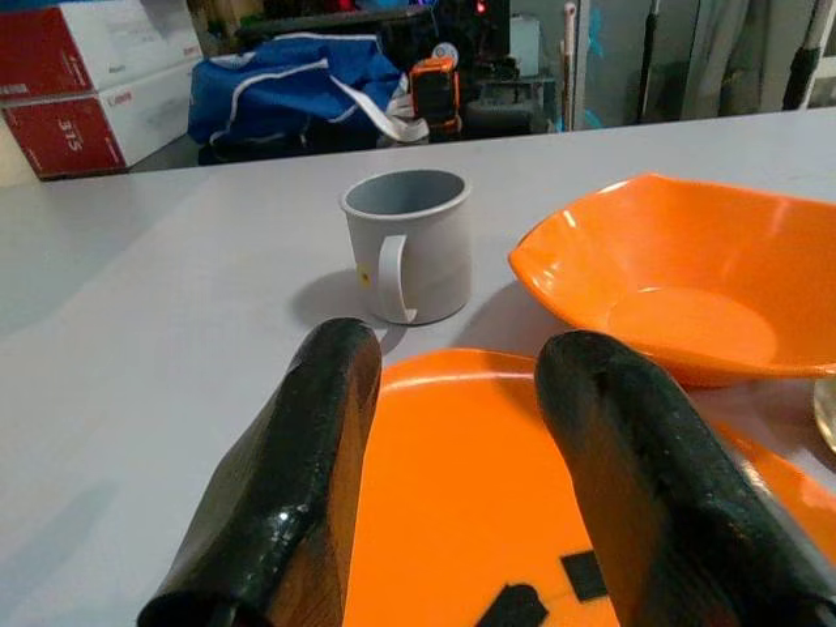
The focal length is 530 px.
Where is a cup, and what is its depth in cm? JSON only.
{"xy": [408, 216], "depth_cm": 29.4}
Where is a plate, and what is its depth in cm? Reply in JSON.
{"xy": [468, 512], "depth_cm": 21.9}
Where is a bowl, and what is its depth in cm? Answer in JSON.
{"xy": [709, 277], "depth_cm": 32.9}
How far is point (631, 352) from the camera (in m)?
0.08
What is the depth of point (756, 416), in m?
0.25
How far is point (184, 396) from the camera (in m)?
0.31
